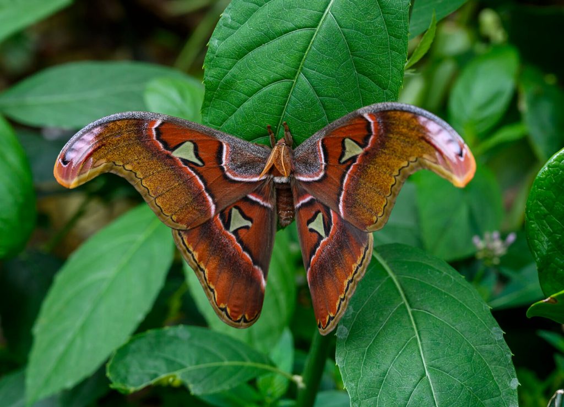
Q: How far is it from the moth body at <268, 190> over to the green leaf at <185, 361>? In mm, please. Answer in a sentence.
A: As the crow flies, the moth body at <268, 190> to the green leaf at <185, 361> is 108 mm.
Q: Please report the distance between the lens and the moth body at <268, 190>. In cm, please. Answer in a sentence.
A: From the viewpoint of this photo, the moth body at <268, 190> is 38.6 cm away.
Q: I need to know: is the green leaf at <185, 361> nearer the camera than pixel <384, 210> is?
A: No
